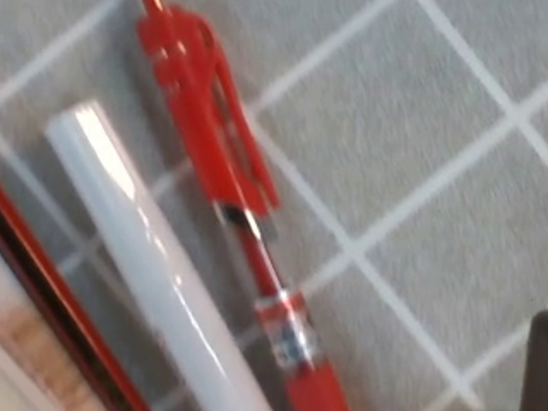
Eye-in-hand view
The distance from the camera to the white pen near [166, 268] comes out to 22.6 cm.
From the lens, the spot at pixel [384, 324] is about 23.7 cm away.
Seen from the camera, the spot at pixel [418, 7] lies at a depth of 23.1 cm.
